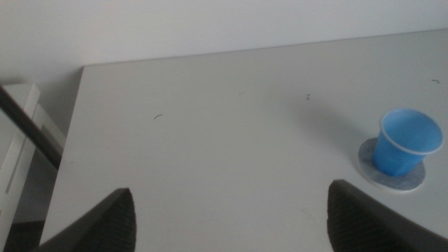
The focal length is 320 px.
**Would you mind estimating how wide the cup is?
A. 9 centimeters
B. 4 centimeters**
A.

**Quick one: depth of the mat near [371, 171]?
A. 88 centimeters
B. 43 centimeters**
B.

